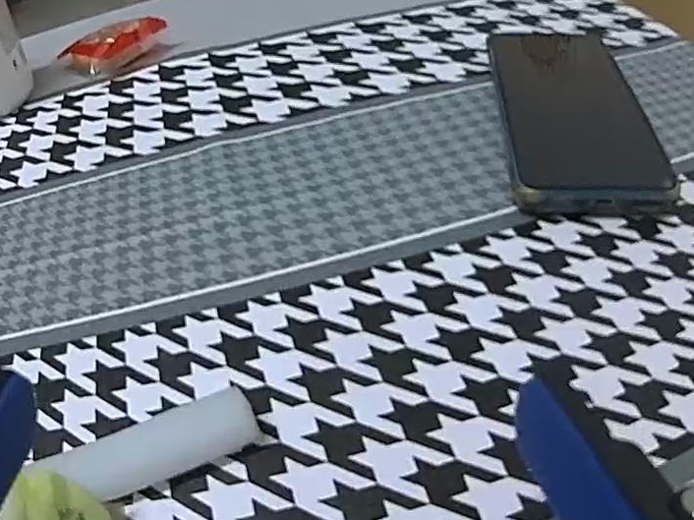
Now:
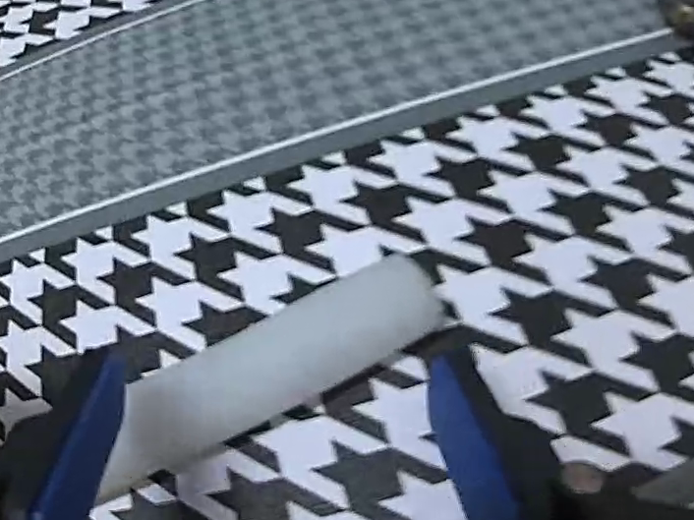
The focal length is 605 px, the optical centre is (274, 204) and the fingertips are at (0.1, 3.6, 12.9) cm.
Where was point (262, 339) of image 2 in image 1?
[128, 440]
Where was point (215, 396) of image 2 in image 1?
[91, 475]
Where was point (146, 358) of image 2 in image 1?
[52, 446]
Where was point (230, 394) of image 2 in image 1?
[102, 474]
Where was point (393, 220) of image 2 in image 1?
[244, 363]
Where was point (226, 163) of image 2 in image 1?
[129, 309]
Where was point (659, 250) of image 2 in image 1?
[452, 395]
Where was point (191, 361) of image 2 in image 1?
[78, 449]
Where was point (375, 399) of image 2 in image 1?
[209, 489]
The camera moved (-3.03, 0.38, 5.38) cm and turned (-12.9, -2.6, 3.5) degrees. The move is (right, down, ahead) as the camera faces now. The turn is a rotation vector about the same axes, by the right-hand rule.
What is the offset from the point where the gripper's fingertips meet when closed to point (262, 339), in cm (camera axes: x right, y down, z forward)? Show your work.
Same point in image 1: (128, 440)
Lens distortion: too large to triangulate
Depth ≈ 13.2 cm
Right of the camera = (x − centre x) × depth ÷ focal length = (262 − 274) × 13.2 ÷ 605 = -0.3 cm
Down from the camera = (y − centre y) × depth ÷ focal length = (339 − 204) × 13.2 ÷ 605 = 2.9 cm
Offset = (right, down, depth) − fingertips = (-0.3, 2.9, 13.2) − (0.1, 3.6, 12.9) = (-0.4, -0.7, 0.3) cm
Would closing now pinch that exact spot? yes
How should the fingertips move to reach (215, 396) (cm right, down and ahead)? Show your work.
Same point in image 1: (91, 475)
Lens distortion: too large to triangulate
Depth ≈ 12.8 cm
Right of the camera = (x − centre x) × depth ÷ focal length = (215 − 274) × 12.8 ÷ 605 = -1.2 cm
Down from the camera = (y − centre y) × depth ÷ focal length = (396 − 204) × 12.8 ÷ 605 = 4.1 cm
Offset = (right, down, depth) − fingertips = (-1.2, 4.1, 12.8) − (0.1, 3.6, 12.9) = (-1.3, 0.5, -0.1) cm
Would closing now pinch that exact spot? yes
